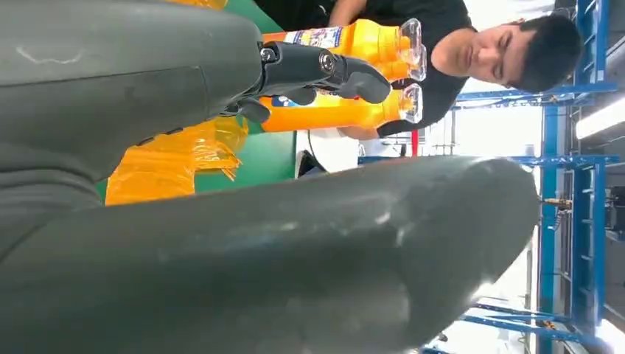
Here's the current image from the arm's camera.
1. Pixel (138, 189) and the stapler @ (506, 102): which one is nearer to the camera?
not in view
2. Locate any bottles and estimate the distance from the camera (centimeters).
(365, 46), 35.7 centimetres
